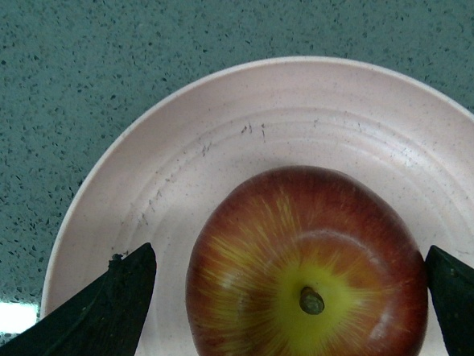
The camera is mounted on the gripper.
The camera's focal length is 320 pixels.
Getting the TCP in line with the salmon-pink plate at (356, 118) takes 0.04 meters to the right and 0.02 meters up.
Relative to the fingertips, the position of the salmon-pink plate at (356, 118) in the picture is higher.
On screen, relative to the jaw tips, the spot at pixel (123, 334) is lower.
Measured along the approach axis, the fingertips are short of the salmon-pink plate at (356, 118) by 0.08 meters.
